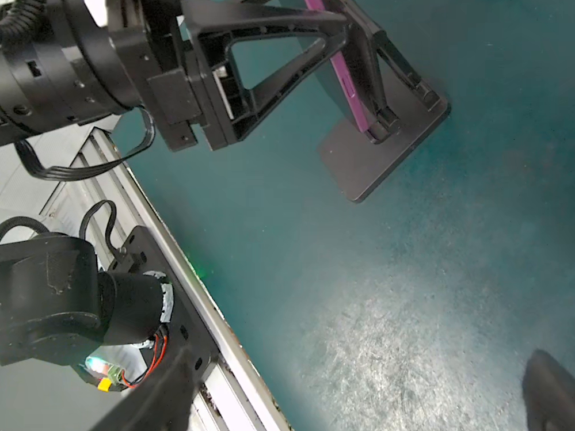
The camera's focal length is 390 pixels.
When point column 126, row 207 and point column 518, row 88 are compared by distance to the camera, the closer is point column 518, row 88.
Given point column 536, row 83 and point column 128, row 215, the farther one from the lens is point column 128, row 215.
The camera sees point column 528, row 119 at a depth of 255 millimeters.
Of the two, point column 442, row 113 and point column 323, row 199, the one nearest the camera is point column 442, row 113.
